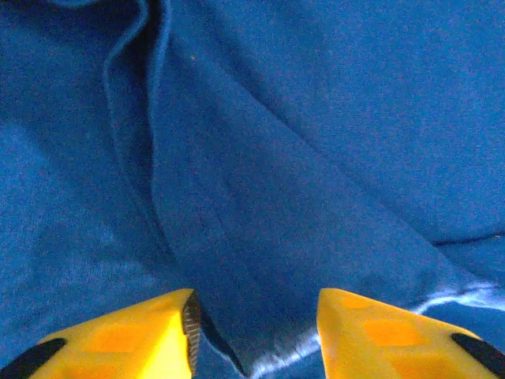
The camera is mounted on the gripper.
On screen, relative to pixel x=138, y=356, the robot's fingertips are higher.
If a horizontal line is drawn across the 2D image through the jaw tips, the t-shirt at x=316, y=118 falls above it.
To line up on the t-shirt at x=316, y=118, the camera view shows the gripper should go up.
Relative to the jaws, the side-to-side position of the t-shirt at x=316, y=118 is 2.1 centimeters to the right.
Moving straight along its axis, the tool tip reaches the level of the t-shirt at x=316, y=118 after 4.5 centimeters.
